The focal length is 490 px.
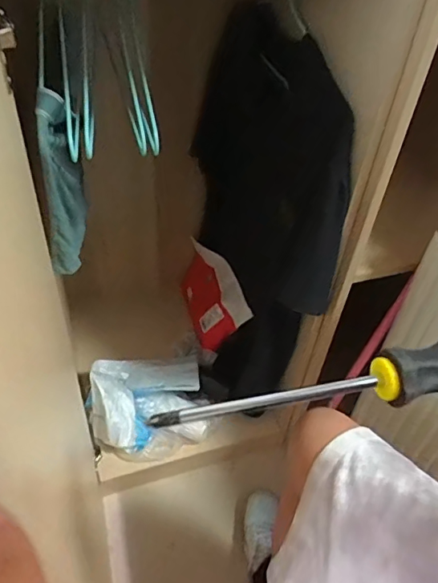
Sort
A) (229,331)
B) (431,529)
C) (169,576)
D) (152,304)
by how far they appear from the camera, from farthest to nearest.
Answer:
(152,304) → (229,331) → (169,576) → (431,529)

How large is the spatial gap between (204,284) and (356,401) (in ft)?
1.62

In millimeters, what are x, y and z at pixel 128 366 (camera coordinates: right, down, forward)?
(-194, 162, 1058)

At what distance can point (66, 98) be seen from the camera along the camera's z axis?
0.55 m

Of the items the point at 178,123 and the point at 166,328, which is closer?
the point at 178,123

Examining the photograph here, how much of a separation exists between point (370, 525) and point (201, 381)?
0.57 m

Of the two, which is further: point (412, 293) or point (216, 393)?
point (216, 393)

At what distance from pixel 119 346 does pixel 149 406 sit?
379 millimetres

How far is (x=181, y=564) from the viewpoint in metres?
0.98

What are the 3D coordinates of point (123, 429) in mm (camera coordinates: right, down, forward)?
(-189, 271, 973)

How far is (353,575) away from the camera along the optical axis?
50.1cm

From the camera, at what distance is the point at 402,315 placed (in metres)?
0.78

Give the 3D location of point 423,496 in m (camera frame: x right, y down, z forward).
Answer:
(0.215, 0.214, 0.515)

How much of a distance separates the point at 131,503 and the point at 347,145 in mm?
814

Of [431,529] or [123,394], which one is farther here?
[123,394]

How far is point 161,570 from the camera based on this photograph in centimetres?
97.0

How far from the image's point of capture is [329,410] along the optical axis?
63.2cm

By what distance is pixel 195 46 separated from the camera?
98.6cm

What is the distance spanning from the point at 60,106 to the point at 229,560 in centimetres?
89.6

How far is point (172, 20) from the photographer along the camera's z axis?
3.155ft

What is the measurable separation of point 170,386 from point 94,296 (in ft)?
1.30

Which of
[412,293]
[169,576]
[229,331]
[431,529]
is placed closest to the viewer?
[431,529]

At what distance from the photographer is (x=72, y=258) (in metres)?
0.64
